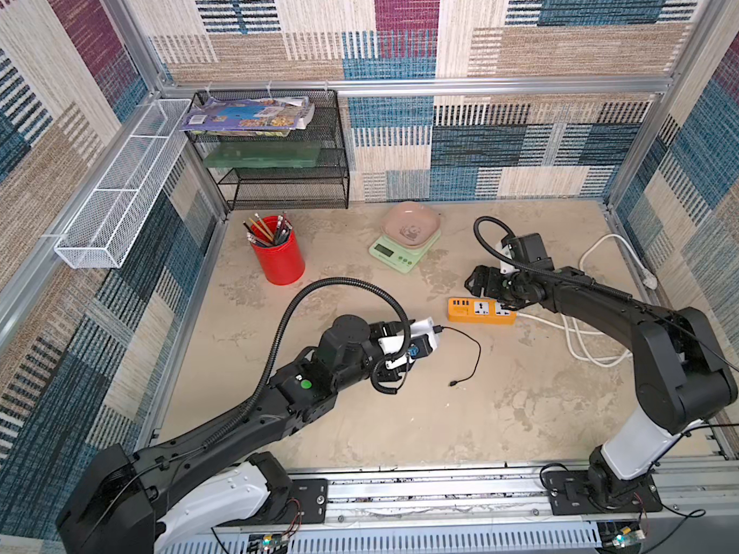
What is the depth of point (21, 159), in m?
0.61
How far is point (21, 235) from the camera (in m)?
0.61
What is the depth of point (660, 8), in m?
0.85
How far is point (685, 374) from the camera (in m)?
0.47
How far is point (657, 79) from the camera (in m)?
0.96
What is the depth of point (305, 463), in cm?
79.6
